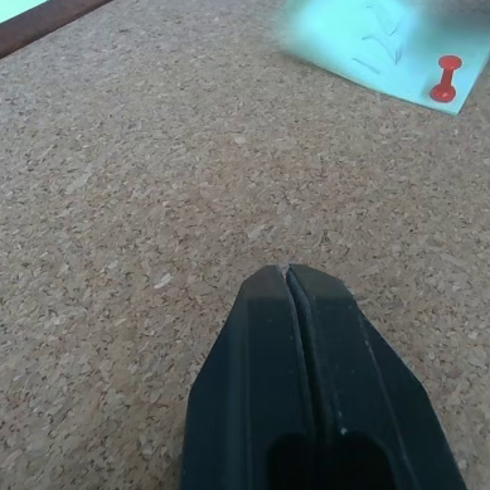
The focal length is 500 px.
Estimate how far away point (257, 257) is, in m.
0.12
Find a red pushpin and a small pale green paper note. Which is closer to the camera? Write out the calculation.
Red pushpin: at (442, 92), depth ≈ 15.8 cm
Small pale green paper note: at (350, 20), depth ≈ 18.6 cm
Compare the depths: 15.8 < 18.6
Answer: red pushpin
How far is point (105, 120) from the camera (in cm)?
14.9
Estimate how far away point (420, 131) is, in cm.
14.9
